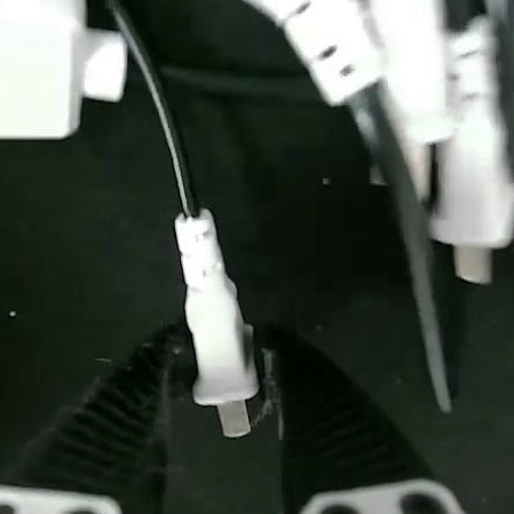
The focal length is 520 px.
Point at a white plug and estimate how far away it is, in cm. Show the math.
Pixel: (226, 384)
Endpoints: (189, 326), (243, 320)
Apparent size = √((243 - 189)² + (326 - 320)²) = 54 px
True size ≈ 1.2 cm
Distance = focal length × true size / apparent size = 520 × 1.2 / 54 = 11.6 cm
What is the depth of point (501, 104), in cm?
9.4
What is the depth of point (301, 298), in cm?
14.5
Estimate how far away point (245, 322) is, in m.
0.152
